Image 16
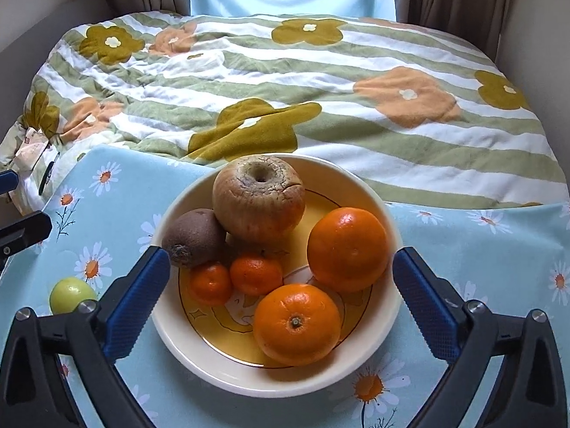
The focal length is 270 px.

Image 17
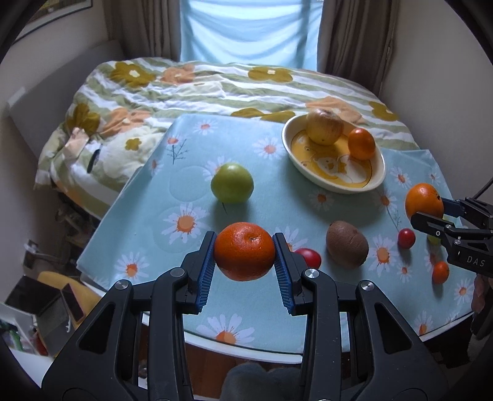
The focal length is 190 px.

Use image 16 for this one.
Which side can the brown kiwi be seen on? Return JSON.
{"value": "left"}

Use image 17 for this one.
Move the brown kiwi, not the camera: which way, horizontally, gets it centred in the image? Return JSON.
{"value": "left"}

